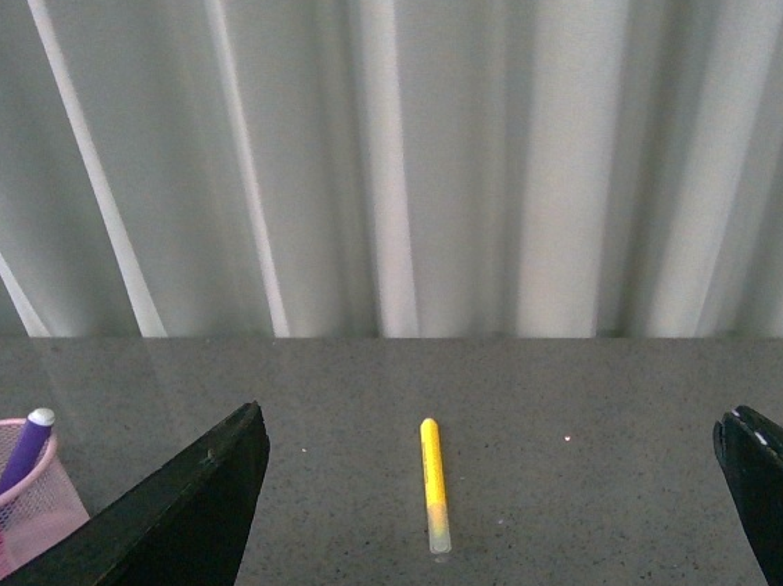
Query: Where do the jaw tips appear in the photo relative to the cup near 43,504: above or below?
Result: above
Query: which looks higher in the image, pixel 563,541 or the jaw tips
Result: the jaw tips
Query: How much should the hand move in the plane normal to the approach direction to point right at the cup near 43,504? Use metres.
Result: left by 0.270 metres / down by 0.229 metres
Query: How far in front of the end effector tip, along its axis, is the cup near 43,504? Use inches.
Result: 6.6 inches
